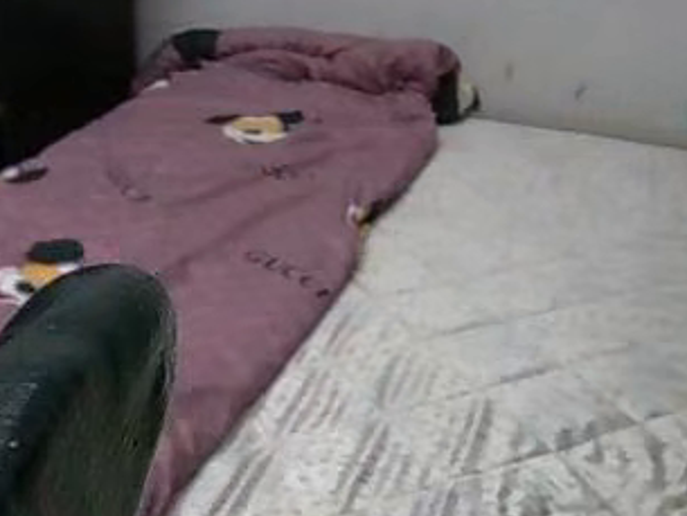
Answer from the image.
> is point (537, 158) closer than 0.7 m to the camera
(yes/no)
no
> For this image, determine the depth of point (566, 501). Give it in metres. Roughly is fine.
0.64 m
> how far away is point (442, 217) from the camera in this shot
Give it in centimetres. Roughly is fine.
108 cm
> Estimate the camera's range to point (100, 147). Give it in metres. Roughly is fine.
1.16 m
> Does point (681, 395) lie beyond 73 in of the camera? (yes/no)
no
